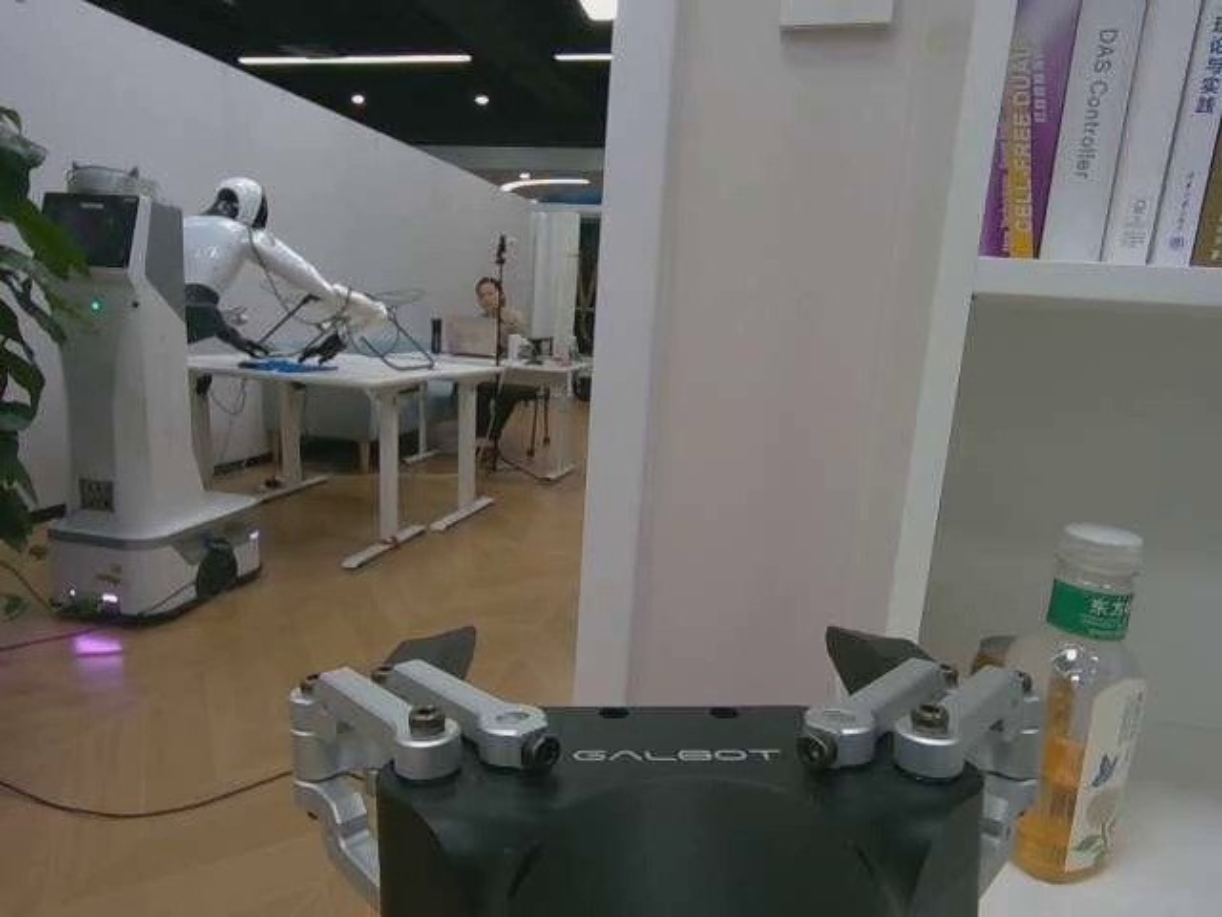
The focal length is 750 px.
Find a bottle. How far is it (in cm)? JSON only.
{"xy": [1079, 663], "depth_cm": 41.1}
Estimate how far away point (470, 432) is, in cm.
363.0
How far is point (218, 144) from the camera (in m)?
3.872
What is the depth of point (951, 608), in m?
0.642
